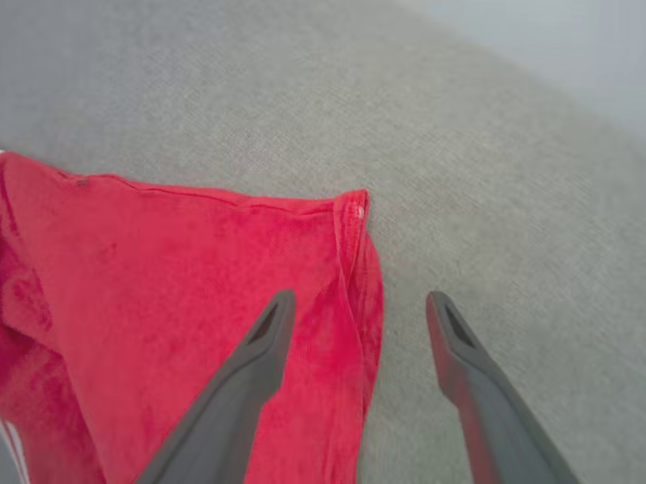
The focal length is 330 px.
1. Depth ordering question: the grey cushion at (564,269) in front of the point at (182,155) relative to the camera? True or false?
true
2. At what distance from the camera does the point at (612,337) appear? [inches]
Around 7.2 inches.
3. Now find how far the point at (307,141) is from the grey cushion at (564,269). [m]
0.190 metres
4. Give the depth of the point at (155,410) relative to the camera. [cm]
Roughly 19.3 centimetres from the viewpoint.
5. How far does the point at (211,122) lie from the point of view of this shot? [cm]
The point at (211,122) sits about 24.7 centimetres away.
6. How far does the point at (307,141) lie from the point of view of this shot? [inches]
I'd say 9.3 inches.
